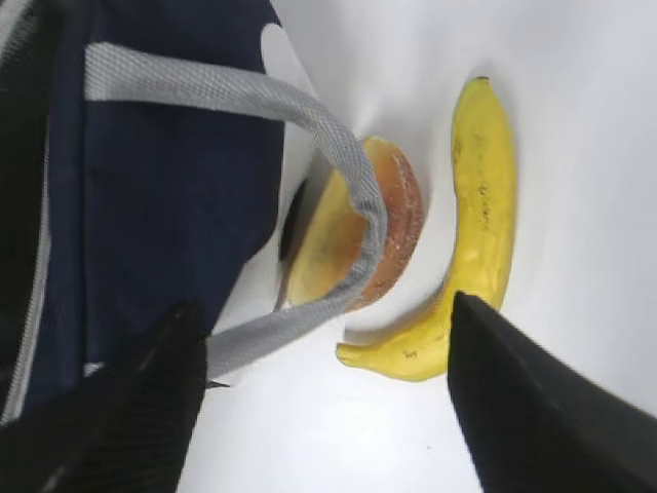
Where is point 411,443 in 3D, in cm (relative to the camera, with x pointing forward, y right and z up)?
(33.7, 5.3, -14.3)

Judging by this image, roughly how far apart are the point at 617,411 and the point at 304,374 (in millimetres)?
295

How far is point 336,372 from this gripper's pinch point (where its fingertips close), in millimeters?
238

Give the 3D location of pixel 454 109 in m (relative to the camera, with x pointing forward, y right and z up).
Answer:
(0.319, 0.078, 0.075)

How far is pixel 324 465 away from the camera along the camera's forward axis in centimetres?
35.2

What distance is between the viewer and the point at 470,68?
31.6cm

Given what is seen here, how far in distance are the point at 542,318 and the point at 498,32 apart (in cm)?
17.9

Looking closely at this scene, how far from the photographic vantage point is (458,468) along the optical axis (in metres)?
0.330

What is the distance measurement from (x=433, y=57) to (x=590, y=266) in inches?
6.34

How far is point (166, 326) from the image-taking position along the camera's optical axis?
10.1 cm

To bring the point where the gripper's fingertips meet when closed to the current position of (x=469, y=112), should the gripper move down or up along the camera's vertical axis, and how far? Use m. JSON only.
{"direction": "up", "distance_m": 0.093}

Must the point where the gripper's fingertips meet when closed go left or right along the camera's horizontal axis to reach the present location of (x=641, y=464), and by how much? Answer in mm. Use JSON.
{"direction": "right", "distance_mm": 38}

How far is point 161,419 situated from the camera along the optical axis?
0.304ft

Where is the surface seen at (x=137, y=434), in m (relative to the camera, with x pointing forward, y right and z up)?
(0.081, -0.031, -0.033)

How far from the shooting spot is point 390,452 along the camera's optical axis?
0.340m

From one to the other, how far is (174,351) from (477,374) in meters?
0.060

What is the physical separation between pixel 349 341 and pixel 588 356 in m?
0.148

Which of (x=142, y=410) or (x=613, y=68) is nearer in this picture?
(x=142, y=410)

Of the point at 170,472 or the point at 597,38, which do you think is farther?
the point at 597,38

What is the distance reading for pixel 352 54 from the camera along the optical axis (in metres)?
0.335

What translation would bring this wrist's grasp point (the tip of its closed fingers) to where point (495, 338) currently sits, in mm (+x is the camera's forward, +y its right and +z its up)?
(-26, 32, 5)

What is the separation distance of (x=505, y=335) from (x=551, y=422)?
0.027 m

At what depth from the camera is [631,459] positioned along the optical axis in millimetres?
61

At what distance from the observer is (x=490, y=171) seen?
28.5cm

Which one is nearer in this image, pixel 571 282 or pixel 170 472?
pixel 170 472
